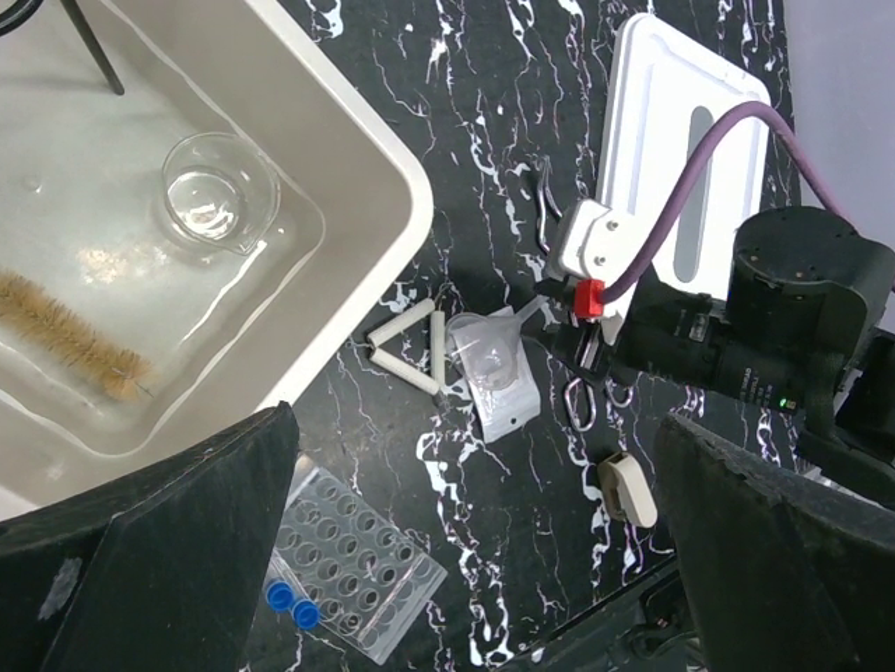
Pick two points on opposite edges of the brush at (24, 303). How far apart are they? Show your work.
Physical span ~ 2.6 cm
Edges: (10, 326), (37, 284)
Span in pixels = sqrt((37 - 10)**2 + (326 - 284)**2) = 50 px
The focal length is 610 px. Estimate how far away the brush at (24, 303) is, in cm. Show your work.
Distance from the camera = focal length * physical span / span in pixels = 610 * 2.6 / 50 = 31.7 cm
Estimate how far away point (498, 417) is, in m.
0.485
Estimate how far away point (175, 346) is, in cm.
35.6
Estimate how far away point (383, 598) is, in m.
0.403
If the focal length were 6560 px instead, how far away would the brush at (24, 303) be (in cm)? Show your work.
Distance from the camera = focal length * physical span / span in pixels = 6560 * 2.6 / 50 = 341.1 cm
